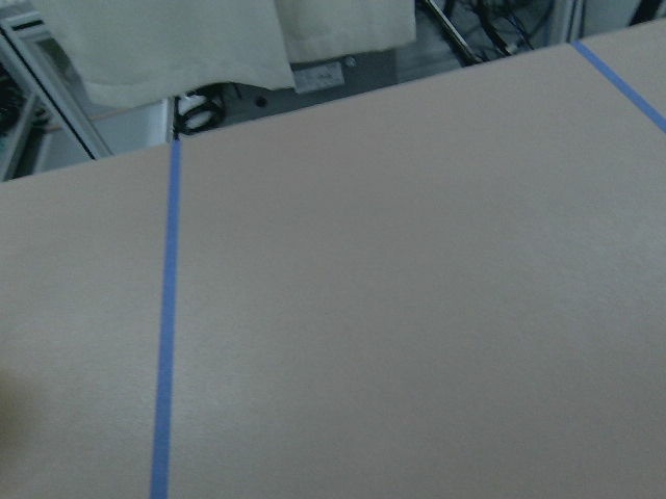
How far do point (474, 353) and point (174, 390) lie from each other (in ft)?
0.661

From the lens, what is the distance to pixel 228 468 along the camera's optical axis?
28.1cm

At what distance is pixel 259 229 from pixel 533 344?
0.818 feet

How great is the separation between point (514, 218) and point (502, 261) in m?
0.050

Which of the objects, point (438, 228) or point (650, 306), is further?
point (438, 228)

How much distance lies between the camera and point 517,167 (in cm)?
43.7

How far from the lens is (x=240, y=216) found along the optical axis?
459 millimetres

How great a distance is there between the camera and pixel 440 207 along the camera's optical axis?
0.419 m

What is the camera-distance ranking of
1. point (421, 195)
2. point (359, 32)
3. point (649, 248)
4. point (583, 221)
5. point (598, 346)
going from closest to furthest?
1. point (598, 346)
2. point (649, 248)
3. point (583, 221)
4. point (421, 195)
5. point (359, 32)

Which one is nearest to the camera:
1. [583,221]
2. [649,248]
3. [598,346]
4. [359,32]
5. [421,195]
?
[598,346]

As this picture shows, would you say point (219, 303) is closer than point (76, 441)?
No

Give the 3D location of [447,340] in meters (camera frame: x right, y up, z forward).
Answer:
(0.076, -0.059, 0.321)

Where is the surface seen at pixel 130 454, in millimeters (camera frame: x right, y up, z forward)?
(-127, -127, 301)

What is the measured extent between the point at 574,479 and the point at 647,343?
4.10 inches

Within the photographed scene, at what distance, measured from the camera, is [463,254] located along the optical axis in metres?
0.377

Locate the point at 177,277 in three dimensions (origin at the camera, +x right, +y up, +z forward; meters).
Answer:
(-0.134, -0.022, 0.415)

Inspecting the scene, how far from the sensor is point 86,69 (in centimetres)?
69.0

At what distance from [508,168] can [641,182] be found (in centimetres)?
10.6

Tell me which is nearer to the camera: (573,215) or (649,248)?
(649,248)

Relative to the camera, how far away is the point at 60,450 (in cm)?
31.1

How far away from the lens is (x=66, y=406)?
0.335 meters

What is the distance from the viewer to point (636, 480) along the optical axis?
0.238 m

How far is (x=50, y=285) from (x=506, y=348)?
0.387 meters
